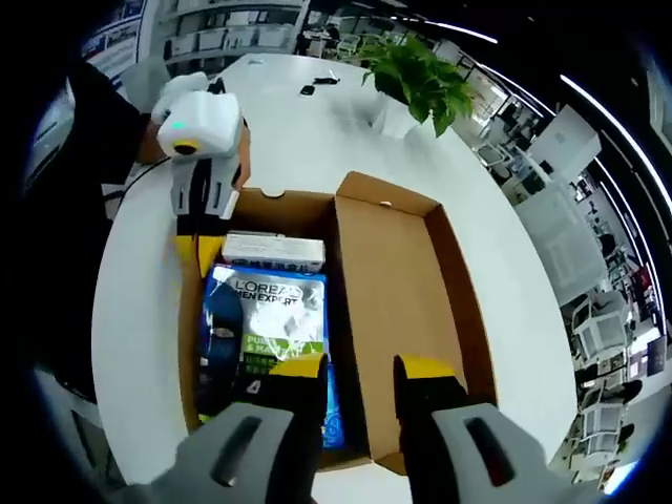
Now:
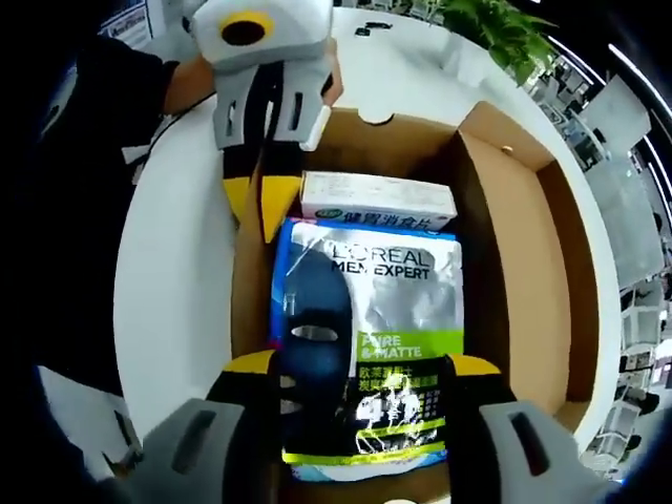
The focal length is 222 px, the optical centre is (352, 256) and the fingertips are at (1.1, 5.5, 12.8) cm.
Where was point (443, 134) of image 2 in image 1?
[323, 201]
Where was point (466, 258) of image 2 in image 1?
[330, 292]
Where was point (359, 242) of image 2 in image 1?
[252, 279]
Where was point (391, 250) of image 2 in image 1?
[271, 286]
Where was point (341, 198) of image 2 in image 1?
[245, 252]
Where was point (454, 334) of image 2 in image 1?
[315, 341]
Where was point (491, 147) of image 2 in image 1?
[369, 204]
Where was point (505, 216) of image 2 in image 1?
[361, 260]
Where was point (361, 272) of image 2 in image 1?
[251, 298]
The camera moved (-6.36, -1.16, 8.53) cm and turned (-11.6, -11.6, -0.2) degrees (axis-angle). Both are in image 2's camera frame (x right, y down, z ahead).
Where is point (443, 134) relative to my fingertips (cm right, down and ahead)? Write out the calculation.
In image 1: (323, 201)
Lens distortion: too large to triangulate
Estimated depth ~ 16.6 cm
Right of the camera ~ 8.2 cm
Down from the camera ~ -11.0 cm
Offset = (right, down, depth) - fingertips = (8.2, -11.0, 16.6) - (1.1, 5.5, 12.8) = (7.1, -16.5, 3.8) cm
Between the fingers? no
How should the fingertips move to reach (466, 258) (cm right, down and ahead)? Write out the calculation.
In image 1: (330, 292)
Lens distortion: too large to triangulate
Estimated depth ~ 15.7 cm
Right of the camera ~ 8.9 cm
Down from the camera ~ 0.2 cm
Offset = (right, down, depth) - fingertips = (8.9, 0.2, 15.7) - (1.1, 5.5, 12.8) = (7.8, -5.3, 2.9) cm
Between the fingers? no
